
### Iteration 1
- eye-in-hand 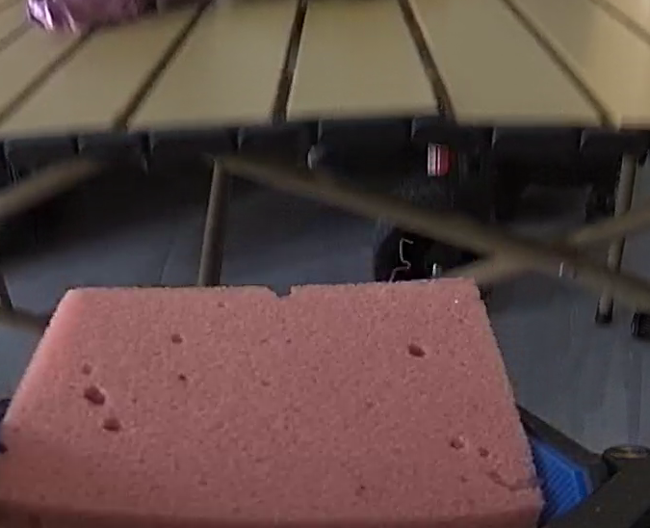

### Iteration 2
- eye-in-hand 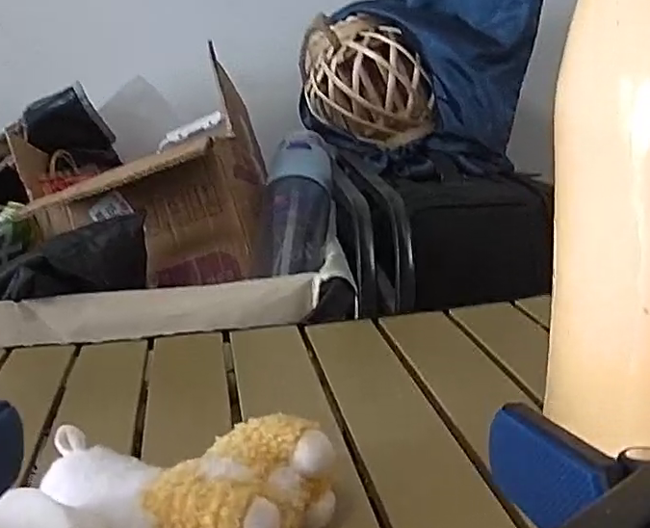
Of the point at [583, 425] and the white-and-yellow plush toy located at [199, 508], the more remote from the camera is the point at [583, 425].
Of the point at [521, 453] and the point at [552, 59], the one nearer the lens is the point at [521, 453].
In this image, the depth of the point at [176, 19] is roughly 1.045 m.
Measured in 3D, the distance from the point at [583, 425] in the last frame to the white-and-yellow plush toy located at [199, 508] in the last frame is 0.194 m.
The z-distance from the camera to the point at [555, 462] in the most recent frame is 0.109 m.
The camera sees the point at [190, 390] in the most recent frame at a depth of 0.471 m.
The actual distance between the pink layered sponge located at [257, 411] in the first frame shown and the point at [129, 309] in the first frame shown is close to 0.041 m.
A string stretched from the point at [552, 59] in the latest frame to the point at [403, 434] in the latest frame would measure 0.948 m.
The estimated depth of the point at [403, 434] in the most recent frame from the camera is 0.399 m.
